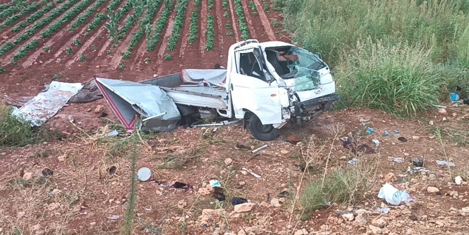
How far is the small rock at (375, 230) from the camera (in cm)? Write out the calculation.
Edge pixels: (368, 228), (381, 231)
Physical size: about 14.3 cm
Size in the image = sqrt((381 - 368)^2 + (231 - 228)^2) = 13 px
Focal length: about 440 px
Depth = focal length * physical size / size in the image = 440 * 14.3 / 13 = 484.0 cm
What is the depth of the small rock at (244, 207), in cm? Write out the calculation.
Edge pixels: (233, 208), (255, 204)
Physical size: about 26.3 cm
Size in the image = sqrt((255 - 233)^2 + (208 - 204)^2) = 22 px
Depth = focal length * physical size / size in the image = 440 * 26.3 / 22 = 526.0 cm
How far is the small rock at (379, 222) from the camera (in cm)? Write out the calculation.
Edge pixels: (372, 220), (385, 224)
Physical size: about 14.9 cm
Size in the image = sqrt((385 - 372)^2 + (224 - 220)^2) = 14 px
Depth = focal length * physical size / size in the image = 440 * 14.9 / 14 = 468.3 cm
